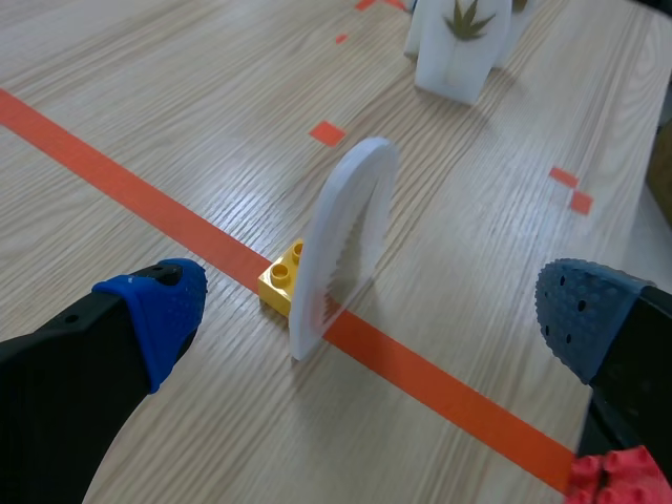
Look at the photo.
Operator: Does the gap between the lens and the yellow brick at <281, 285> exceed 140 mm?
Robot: Yes.
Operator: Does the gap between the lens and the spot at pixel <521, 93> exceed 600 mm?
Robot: No.
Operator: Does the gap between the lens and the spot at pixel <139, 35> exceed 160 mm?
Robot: Yes.
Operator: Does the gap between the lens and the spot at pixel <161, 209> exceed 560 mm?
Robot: No.
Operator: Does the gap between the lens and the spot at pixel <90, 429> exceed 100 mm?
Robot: No.
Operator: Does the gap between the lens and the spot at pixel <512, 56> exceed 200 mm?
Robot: Yes.
